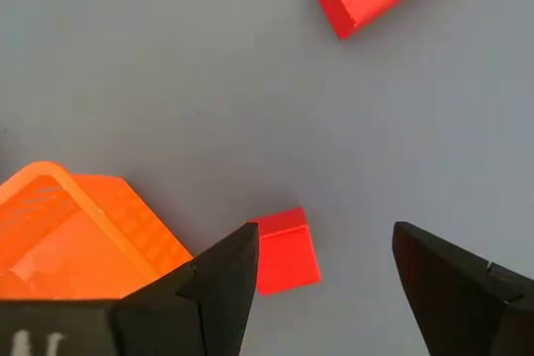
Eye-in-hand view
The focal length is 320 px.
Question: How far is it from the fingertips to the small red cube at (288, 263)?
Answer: 42 millimeters

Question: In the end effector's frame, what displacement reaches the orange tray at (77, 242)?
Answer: left by 123 millimeters, down by 33 millimeters, forward by 47 millimeters

